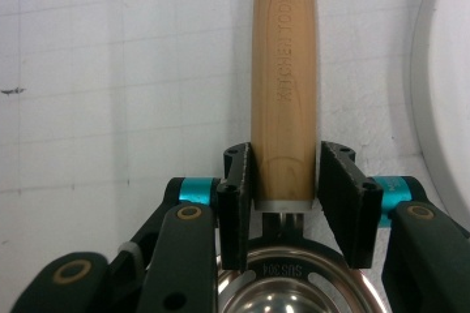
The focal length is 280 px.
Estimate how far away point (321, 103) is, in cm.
11.5
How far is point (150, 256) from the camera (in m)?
0.07
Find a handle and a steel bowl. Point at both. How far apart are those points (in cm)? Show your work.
Handle: pixel (285, 78), depth ≈ 9.3 cm
Steel bowl: pixel (287, 287), depth ≈ 9.0 cm
Offset across the image ≈ 6.7 cm
Depth offset = 9.3 - 9.0 = 0.3 cm
Distance = √(offset across the image² + depth offset²) = √(6.7² + 0.3²) = 6.7 cm
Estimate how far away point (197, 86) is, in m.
0.12
